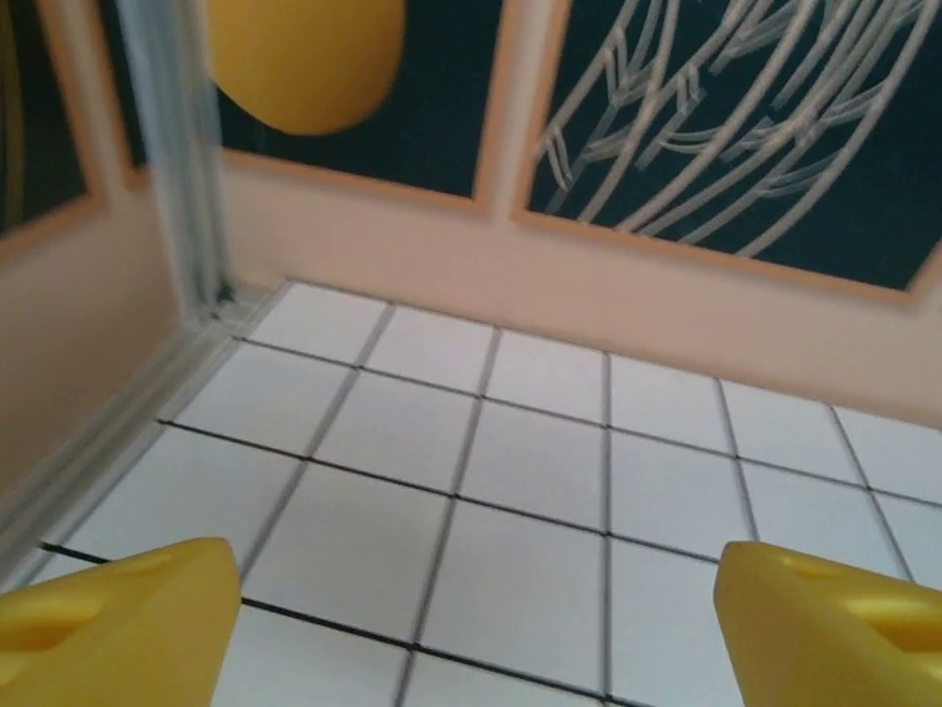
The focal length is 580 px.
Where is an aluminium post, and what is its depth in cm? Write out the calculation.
Location: (178, 164)
Opposite edges: (150, 164), (217, 150)
Size in pixels = sqrt((217 - 150)**2 + (164 - 150)**2) = 68 px
Real size ~ 5.3 cm
Depth = focal length * real size / size in pixels = 580 * 5.3 / 68 = 45.2 cm
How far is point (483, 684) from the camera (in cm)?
28.6
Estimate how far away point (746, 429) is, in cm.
46.9
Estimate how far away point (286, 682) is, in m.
0.274
